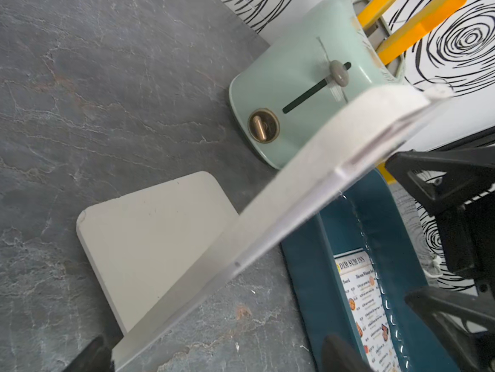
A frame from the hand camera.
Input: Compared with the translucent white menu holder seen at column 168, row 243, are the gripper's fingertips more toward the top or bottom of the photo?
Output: Bottom.
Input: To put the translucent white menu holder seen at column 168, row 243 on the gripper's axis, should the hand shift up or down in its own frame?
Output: Down.
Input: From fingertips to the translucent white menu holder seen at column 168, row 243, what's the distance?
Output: Roughly 0.158m.
